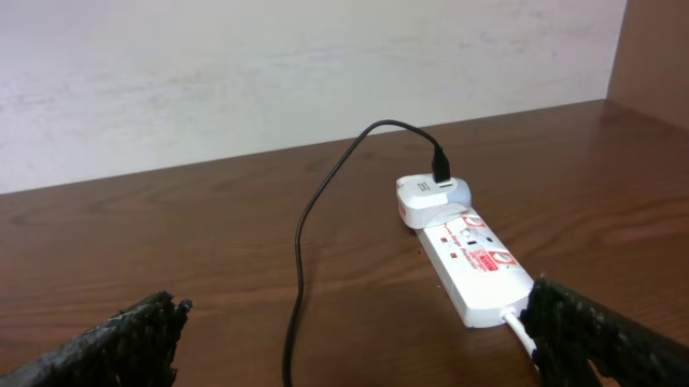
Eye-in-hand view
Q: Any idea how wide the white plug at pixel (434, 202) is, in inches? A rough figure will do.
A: ~2in.
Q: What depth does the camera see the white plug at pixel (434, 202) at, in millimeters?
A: ~336mm.
